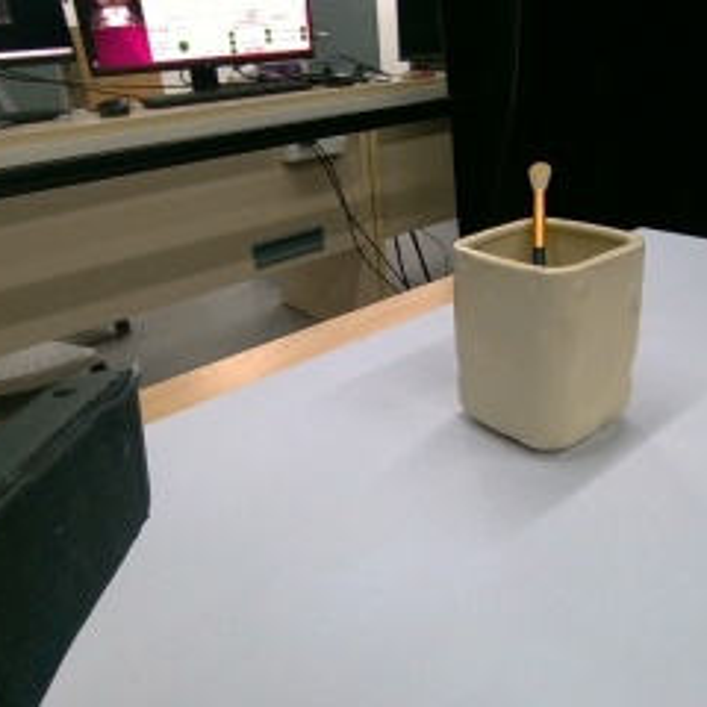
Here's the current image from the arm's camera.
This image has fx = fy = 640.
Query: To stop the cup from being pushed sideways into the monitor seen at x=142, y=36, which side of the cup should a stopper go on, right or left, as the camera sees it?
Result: left
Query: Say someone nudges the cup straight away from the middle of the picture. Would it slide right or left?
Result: right
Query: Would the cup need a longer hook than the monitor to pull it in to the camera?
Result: no
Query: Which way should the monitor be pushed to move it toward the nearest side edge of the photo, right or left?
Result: left
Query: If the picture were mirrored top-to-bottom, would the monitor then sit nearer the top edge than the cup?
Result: no
